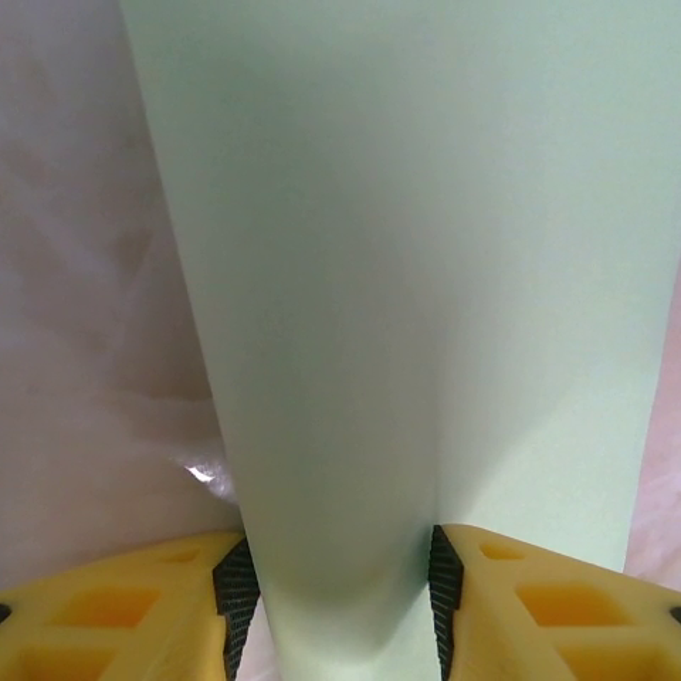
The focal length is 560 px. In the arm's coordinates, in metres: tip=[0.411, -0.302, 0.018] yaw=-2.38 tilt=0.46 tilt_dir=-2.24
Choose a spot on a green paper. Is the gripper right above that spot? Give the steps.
Green paper: at (430, 197)
Where the gripper would land: (336, 545)
Error right in the picture ≈ 0.014 m
Error up in the picture ≈ 0.057 m
Picture right, in the arm's axes = (cos(yaw), sin(yaw)) = (cos(-2.38), sin(-2.38)) = (-0.724, -0.690)
Picture up, in the arm's axes = (-sin(yaw), cos(yaw)) = (0.690, -0.724)
Move = error right × picture right + error up × picture up = 0.014 × (-0.724, -0.690) + 0.057 × (0.690, -0.724) = (0.029, -0.051) m
Target = tip + move = (0.411, -0.302) + (0.029, -0.051) = (0.440, -0.353) m
Length of the move = √(0.029² + (-0.051)²) = 0.059 m
Lined up (within 0.02 m)? 0.059 ≥ 0.02, so no
